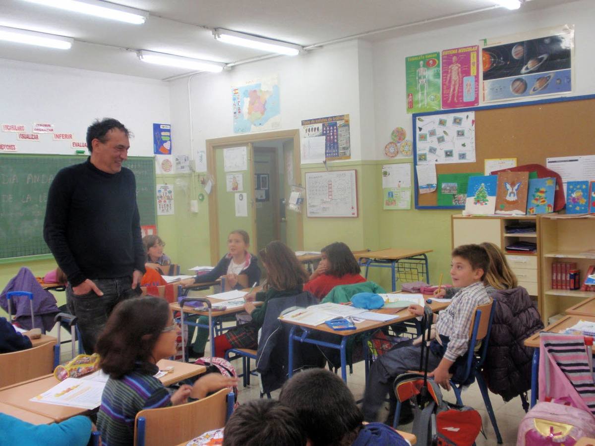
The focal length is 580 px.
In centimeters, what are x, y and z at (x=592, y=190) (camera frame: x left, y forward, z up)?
(-258, 504, 28)

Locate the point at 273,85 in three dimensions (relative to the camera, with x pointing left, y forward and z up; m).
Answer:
(0.29, 7.10, 1.69)

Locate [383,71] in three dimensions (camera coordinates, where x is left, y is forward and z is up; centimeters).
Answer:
(-96, 641, 169)

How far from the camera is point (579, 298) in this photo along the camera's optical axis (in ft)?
16.9

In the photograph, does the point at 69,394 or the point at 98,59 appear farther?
the point at 98,59

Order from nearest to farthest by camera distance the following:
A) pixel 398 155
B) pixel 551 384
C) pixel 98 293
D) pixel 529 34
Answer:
pixel 551 384 → pixel 98 293 → pixel 529 34 → pixel 398 155

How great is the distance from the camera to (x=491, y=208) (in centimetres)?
544

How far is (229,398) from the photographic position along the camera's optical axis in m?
1.94

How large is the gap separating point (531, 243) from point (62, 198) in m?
4.19

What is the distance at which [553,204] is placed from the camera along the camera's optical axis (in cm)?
521

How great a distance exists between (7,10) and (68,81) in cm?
229

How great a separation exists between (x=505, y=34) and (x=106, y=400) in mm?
5069

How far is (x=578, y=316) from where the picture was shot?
9.62ft

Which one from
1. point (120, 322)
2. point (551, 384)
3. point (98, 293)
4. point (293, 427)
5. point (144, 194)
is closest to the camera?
point (293, 427)

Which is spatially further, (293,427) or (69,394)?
(69,394)

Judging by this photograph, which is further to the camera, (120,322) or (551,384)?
(551,384)

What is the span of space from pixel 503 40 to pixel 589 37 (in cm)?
75

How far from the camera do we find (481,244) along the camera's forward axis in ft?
10.9

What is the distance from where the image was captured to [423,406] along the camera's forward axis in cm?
245

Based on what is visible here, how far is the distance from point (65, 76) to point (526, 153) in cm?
549

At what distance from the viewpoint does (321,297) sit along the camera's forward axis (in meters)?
4.04

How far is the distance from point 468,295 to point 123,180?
74.3 inches

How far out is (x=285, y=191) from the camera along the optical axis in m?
8.55
